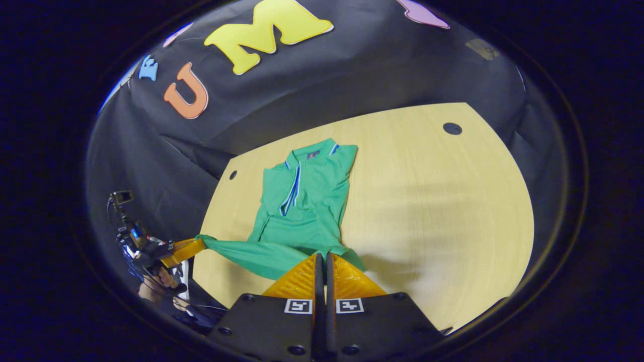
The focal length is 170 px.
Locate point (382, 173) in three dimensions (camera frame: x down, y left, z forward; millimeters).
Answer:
(-28, -130, 336)

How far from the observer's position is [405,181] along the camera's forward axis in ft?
0.98

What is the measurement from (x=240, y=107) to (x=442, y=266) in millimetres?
763

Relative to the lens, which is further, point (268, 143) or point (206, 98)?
point (268, 143)

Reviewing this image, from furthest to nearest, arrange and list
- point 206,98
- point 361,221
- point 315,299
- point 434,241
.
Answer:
point 206,98
point 361,221
point 434,241
point 315,299

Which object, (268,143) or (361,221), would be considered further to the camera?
(268,143)

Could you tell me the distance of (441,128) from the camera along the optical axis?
1.039 feet

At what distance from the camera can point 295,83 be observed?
39.5 centimetres

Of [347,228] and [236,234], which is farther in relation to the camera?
[236,234]

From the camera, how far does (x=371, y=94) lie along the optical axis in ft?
1.33

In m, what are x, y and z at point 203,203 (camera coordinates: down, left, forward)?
(0.157, 0.878, 0.946)

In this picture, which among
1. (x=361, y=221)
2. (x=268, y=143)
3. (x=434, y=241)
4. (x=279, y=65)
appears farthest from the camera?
(x=268, y=143)

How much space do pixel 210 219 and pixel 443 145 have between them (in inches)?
33.91

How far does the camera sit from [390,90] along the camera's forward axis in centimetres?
37.6

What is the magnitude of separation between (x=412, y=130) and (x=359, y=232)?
32.7cm

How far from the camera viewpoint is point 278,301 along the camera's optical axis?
2.38 inches

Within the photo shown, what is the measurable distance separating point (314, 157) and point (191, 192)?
3.126 feet

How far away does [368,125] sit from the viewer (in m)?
0.45

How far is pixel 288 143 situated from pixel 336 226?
439mm

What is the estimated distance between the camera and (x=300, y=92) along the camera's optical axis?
42.7 centimetres

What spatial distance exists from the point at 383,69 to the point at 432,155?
296 millimetres

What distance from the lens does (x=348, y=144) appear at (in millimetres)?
443

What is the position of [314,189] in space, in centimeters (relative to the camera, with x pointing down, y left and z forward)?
(1.2, 2.0, 38.9)
